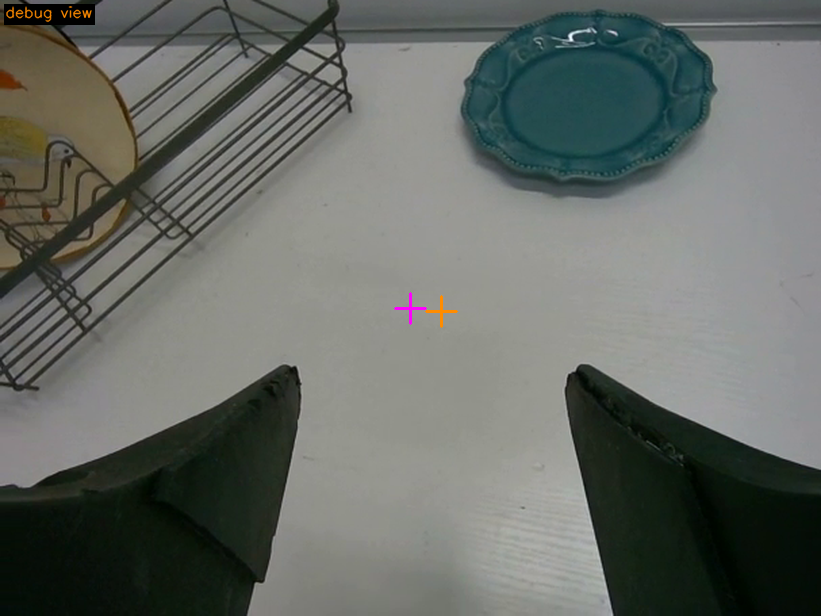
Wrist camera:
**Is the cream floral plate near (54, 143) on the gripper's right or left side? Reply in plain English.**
Should be left.

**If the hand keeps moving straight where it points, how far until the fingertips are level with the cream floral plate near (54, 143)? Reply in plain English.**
About 11.8 inches along the axis.

